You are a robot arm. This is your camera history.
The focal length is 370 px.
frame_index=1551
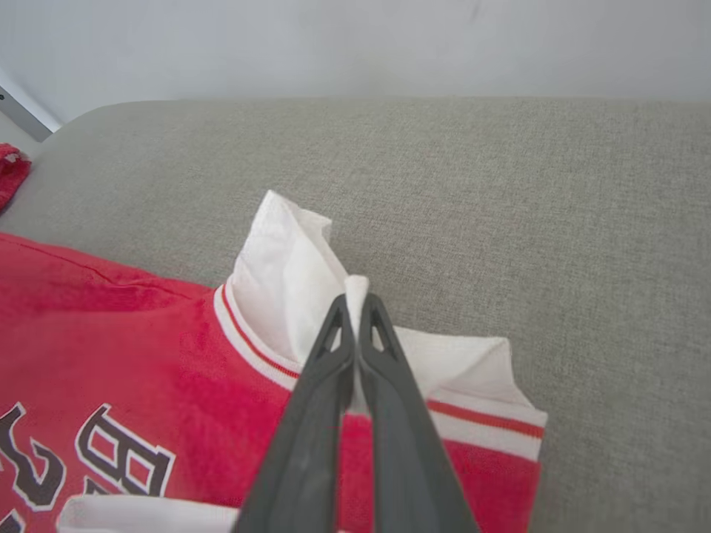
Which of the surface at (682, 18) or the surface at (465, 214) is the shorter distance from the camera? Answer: surface at (465, 214)
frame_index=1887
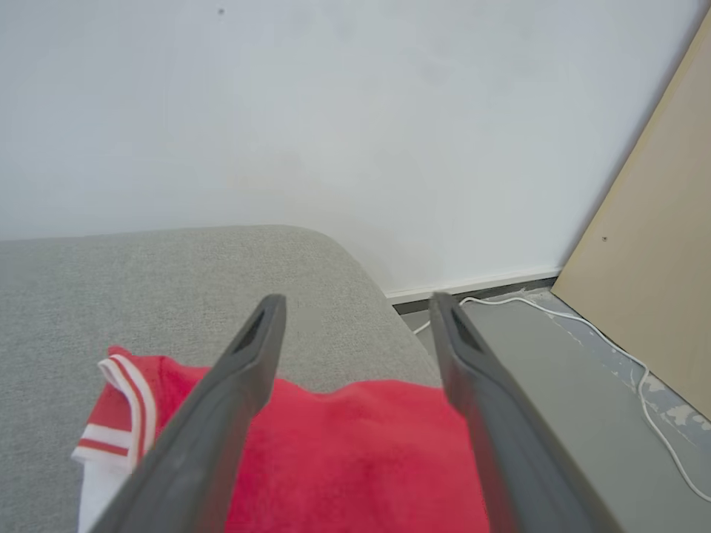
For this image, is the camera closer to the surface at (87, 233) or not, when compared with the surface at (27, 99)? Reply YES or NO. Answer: NO
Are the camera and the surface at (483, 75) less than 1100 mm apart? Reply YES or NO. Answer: YES
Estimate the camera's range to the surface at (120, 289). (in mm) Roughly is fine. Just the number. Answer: 285
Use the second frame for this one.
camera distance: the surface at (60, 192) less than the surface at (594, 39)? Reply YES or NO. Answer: YES
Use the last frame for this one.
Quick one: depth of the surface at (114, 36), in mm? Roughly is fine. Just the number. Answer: 376
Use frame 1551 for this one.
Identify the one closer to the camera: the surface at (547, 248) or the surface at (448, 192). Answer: surface at (547, 248)
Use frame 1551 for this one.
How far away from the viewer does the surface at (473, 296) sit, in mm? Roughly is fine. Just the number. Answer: 178
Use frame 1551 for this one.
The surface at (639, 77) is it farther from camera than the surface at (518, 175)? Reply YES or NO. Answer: YES
